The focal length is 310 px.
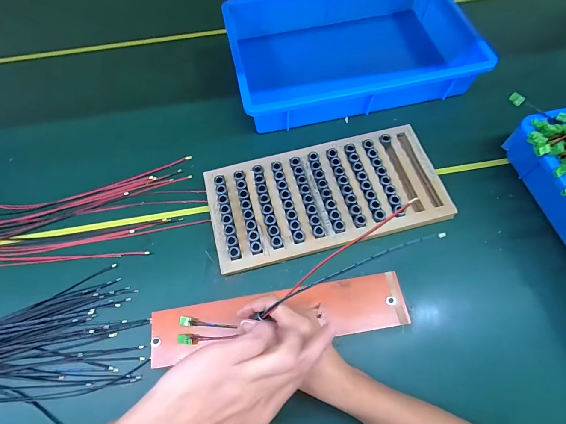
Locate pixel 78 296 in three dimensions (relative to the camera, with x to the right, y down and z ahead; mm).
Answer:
(-294, 121, 440)

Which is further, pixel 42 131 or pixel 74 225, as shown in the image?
pixel 42 131

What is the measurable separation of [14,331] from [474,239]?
0.669 meters

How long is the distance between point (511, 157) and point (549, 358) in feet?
0.961

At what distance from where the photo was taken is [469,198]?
492 mm

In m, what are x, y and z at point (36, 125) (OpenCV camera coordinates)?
(-0.461, -0.163, 0.574)

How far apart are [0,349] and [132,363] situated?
0.577 feet

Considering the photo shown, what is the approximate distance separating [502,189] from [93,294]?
2.120 feet

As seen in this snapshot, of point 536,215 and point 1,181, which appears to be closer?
point 536,215

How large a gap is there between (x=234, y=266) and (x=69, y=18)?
793 mm

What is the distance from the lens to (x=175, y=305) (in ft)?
1.448

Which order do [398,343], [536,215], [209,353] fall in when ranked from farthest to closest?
1. [536,215]
2. [398,343]
3. [209,353]

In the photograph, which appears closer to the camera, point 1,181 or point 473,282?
point 473,282

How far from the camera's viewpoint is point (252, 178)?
0.485 m

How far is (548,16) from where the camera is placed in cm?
59.6

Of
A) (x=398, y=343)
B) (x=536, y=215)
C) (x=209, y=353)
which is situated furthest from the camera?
(x=536, y=215)

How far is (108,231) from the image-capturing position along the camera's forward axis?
49.0 cm

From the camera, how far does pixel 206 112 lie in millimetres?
603

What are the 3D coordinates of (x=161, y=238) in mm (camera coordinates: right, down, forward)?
(-189, 42, 478)

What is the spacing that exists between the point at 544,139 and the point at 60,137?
78.6cm

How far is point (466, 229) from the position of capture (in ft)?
1.541

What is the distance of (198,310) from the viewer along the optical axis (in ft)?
1.410

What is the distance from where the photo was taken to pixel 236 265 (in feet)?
1.435
